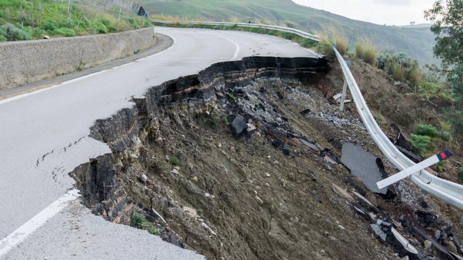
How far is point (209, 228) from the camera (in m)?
5.551
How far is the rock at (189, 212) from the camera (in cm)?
575.0
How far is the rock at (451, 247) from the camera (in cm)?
860.2
